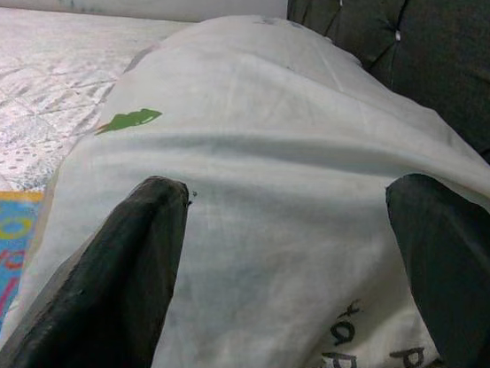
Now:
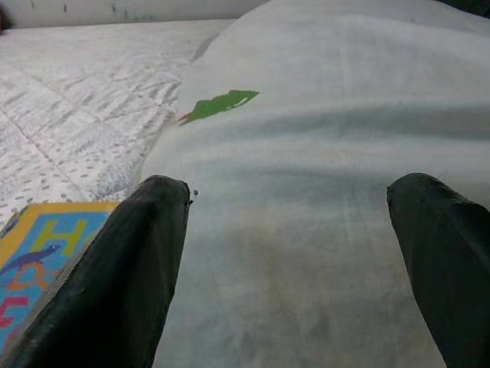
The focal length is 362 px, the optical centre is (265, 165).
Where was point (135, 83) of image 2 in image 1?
[74, 79]
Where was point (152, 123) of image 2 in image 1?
[87, 122]
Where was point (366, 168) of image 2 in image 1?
[224, 177]
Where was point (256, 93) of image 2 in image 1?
[160, 114]
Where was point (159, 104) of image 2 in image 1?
[96, 103]
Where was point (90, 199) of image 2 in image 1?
[17, 189]
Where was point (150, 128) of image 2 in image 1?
[84, 126]
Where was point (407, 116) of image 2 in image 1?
[258, 143]
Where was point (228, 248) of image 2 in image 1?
hidden
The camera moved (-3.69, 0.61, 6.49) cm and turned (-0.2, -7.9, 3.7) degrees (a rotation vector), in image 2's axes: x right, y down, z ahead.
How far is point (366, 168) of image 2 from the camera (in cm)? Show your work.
In image 1: (224, 177)
Lens distortion: small
Without the rotation = (224, 177) rotated by (0.2, 7.9, -3.7) degrees = (275, 177)
Shift in x = 275 - 366 = -91 px
Pixels from centre = 275 - 265 = 10 px
Depth = (focal length * move right - pixels from centre * move ahead) / shift = (362 * (-3.69) - 10 * 6.49) / (-91) = (-1335.78 - 64.9) / (-91) = -1400.68 / (-91) = 15.4 cm
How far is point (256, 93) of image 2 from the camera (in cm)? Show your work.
In image 1: (160, 114)
Lens distortion: small
Without the rotation = (160, 114) rotated by (0.2, 7.9, -3.7) degrees = (209, 119)
Shift in x = 209 - 256 = -47 px
Pixels from centre = 209 - 265 = -56 px
Depth = (focal length * move right - pixels from centre * move ahead) / shift = (362 * (-3.69) - (-56) * 6.49) / (-47) = (-1335.78 - (-363.44)) / (-47) = -972.34 / (-47) = 20.7 cm
